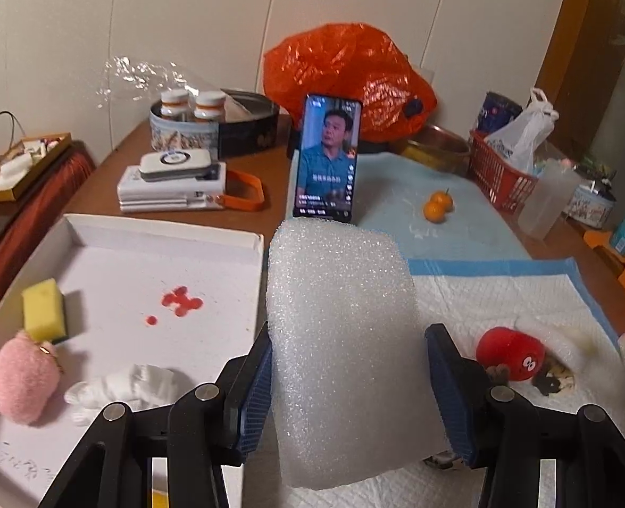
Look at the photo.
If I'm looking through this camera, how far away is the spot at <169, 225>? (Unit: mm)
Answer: 325 mm or so.
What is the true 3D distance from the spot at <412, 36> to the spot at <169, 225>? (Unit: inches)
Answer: About 27.9 in.
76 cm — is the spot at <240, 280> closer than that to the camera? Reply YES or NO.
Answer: YES.
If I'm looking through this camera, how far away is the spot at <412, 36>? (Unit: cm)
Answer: Roughly 64.5 cm.
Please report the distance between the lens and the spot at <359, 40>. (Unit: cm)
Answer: The camera is 47.6 cm from the spot at <359, 40>.
